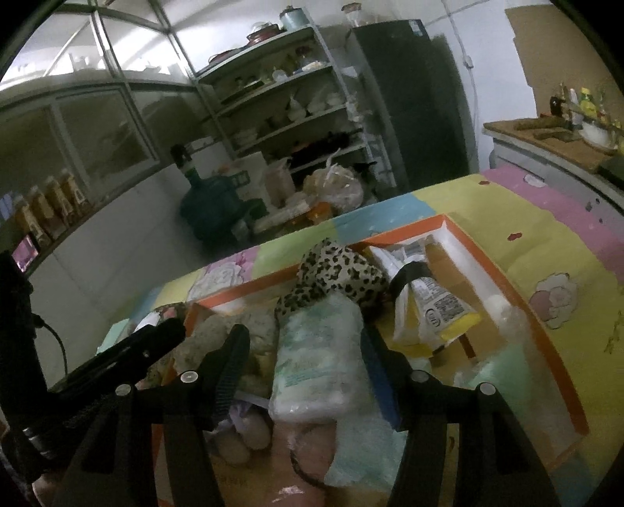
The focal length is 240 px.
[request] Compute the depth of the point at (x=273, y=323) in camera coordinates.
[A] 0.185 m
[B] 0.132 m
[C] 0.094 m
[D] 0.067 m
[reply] A
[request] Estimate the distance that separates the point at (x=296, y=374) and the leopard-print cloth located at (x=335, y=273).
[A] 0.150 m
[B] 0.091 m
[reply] B
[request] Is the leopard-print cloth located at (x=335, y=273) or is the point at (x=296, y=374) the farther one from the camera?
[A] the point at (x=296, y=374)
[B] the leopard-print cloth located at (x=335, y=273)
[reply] B
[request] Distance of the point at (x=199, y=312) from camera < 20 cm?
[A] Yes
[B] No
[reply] B
